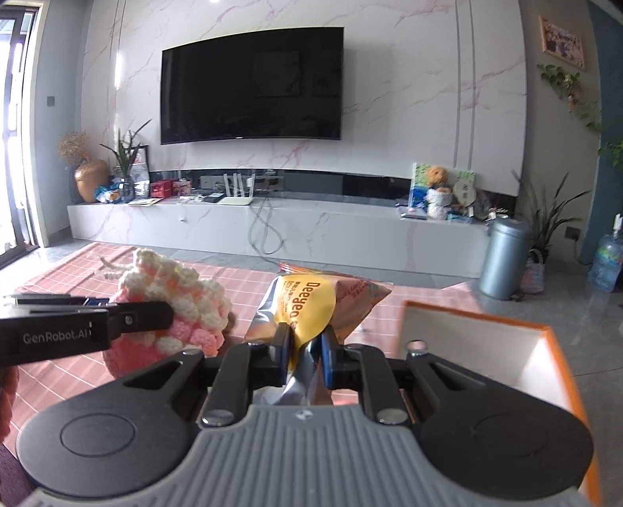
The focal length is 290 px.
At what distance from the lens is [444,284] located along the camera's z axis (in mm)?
1508

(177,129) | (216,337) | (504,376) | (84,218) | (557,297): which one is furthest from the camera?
(84,218)

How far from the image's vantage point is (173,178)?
197.9 cm

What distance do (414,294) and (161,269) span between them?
527 millimetres

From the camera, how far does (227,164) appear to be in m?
1.864

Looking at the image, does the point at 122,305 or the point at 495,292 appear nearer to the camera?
the point at 122,305

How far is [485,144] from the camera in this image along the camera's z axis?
1.503m

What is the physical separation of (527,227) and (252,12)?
2.105 m

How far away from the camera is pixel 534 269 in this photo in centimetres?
133.7

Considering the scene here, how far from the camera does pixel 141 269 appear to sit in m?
0.167

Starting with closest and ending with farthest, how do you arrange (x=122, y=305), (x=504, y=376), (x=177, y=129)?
(x=122, y=305), (x=504, y=376), (x=177, y=129)

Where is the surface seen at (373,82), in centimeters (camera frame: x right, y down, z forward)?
(36.6, -101.2, 151.8)

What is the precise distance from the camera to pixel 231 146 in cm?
181.1

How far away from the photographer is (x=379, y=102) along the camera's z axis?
1.556 meters

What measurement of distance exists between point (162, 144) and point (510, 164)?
7.599ft

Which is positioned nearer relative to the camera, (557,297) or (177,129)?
(557,297)

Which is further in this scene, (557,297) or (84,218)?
(84,218)

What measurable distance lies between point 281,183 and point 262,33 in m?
0.992

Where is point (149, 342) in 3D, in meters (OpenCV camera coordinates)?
(-0.098, 0.053, 0.154)

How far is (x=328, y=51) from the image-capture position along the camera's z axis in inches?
55.08

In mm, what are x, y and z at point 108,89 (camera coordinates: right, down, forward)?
(-1714, -1415, 1782)

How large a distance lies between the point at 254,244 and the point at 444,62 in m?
1.624

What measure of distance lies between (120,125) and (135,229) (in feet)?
3.037
